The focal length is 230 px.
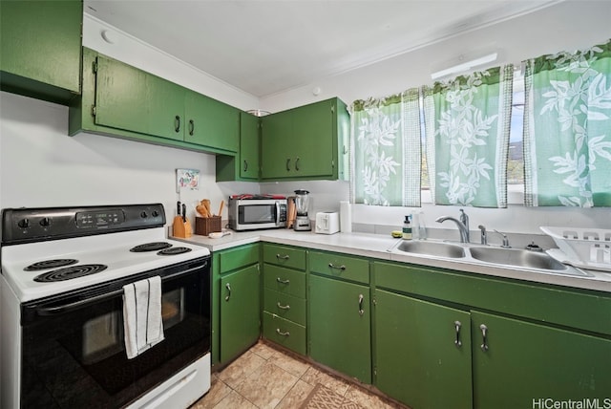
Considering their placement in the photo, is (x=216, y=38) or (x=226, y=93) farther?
(x=226, y=93)

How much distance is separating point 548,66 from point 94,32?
3000 mm

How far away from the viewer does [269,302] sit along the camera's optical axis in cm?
193

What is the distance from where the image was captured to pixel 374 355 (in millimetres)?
1479

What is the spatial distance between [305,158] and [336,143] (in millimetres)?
337

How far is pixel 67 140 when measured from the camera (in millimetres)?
1476

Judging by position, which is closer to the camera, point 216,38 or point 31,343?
point 31,343

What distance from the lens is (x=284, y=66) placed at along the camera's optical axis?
2.21 meters

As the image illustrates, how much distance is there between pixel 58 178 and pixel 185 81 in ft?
4.19

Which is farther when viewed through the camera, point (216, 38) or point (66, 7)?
point (216, 38)

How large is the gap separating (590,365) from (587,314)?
0.73 ft

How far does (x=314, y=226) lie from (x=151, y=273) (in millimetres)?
1467

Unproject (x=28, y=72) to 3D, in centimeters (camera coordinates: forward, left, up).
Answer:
(109, 133, 63)

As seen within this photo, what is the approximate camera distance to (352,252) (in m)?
1.54

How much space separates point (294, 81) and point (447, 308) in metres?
2.45

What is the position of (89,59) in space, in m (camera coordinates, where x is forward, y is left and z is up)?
(1.33, 1.26, 0.84)

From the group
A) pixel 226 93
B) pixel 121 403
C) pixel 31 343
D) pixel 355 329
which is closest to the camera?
pixel 31 343

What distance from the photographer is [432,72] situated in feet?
5.98

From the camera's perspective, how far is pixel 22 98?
4.34ft

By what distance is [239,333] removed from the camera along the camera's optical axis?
1.79 metres

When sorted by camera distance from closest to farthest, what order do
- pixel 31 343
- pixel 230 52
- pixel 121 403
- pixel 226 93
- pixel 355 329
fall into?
pixel 31 343 < pixel 121 403 < pixel 355 329 < pixel 230 52 < pixel 226 93

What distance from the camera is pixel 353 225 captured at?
219 centimetres

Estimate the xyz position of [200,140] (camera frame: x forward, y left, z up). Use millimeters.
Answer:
(1899, 879, 529)
